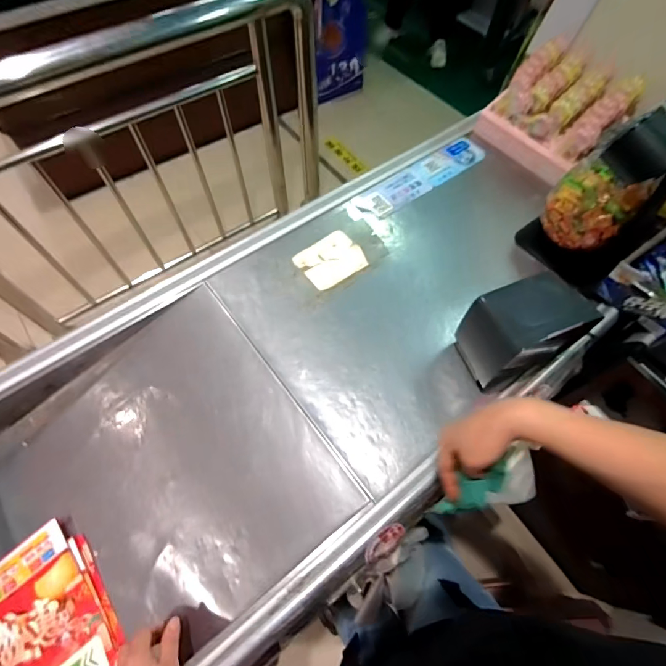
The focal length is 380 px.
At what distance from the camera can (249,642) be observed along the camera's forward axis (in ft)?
1.42

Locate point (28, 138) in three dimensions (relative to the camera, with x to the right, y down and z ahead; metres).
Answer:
(-1.140, -0.729, 1.438)

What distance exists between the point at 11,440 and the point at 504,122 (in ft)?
3.65

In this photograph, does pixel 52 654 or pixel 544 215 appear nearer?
pixel 52 654

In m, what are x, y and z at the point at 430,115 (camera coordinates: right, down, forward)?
(0.567, -1.266, 2.229)

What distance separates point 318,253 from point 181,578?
552 mm

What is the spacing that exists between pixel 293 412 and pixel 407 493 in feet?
0.64

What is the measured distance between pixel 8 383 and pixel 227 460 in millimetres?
372

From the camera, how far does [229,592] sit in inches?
19.98

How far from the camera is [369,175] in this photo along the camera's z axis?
0.82 meters

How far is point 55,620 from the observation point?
0.51 m

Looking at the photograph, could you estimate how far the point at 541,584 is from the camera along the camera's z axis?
1.13 meters

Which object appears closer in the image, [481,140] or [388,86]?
[481,140]

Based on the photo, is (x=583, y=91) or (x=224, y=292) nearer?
(x=224, y=292)

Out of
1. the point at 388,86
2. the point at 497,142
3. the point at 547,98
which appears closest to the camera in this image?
the point at 547,98

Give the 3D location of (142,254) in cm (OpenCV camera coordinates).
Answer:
(-74.8, -30.7, 150.9)

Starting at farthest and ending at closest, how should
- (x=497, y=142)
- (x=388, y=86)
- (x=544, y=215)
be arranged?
(x=388, y=86), (x=497, y=142), (x=544, y=215)

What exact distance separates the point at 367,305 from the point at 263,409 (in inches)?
9.70

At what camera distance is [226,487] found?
1.861ft

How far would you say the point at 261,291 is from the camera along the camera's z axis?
67.7cm

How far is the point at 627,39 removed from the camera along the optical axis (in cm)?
73.9

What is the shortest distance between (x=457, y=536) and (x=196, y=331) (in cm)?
107.7

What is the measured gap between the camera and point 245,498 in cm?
55.7
